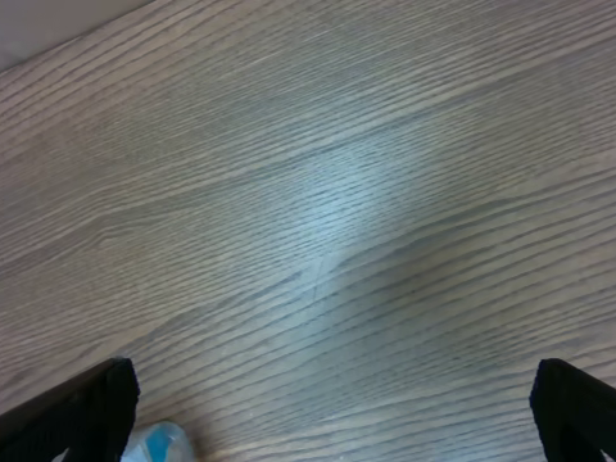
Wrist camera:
shallower of pixel 181,236 and pixel 576,157 - pixel 576,157
pixel 249,226 z distance from camera - 0.34 meters
pixel 168,104 distance to camera - 0.35 meters
pixel 434,27 depth - 0.31 meters
